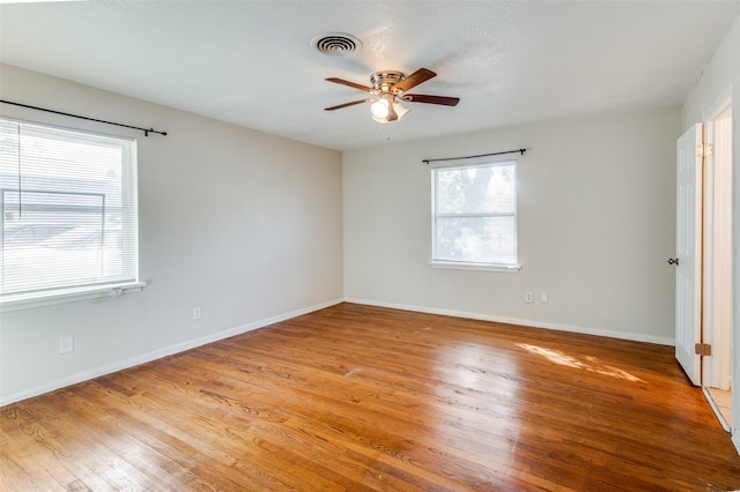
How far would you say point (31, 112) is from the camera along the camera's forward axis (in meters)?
2.68

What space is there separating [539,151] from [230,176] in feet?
12.0

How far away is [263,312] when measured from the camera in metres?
4.56

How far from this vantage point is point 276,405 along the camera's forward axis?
2.51 meters

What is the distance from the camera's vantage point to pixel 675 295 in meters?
3.43

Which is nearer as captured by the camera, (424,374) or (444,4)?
(444,4)

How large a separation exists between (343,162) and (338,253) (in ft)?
4.92

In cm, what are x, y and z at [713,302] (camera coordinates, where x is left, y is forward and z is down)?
(-250, 258, 41)

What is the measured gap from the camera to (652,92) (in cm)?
321

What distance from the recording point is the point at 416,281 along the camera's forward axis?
17.1ft

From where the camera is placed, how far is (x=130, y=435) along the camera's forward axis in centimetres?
216

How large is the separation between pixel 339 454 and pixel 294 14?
2449 millimetres

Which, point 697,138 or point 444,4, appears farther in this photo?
point 697,138

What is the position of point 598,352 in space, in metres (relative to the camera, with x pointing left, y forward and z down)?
(-2.21, 3.45, 1.04)

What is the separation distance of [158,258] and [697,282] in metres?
4.57

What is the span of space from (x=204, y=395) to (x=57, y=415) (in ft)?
2.98

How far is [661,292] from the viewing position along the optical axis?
12.2 feet

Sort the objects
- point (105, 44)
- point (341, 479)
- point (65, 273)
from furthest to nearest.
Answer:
point (65, 273), point (105, 44), point (341, 479)

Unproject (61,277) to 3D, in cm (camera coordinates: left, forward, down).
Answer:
(248, 287, 26)

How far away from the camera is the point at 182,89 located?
122 inches

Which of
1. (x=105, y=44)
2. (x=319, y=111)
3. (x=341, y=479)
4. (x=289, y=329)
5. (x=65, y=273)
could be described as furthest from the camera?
(x=289, y=329)

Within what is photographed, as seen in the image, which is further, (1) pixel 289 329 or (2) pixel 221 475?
(1) pixel 289 329

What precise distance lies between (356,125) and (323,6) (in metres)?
2.35
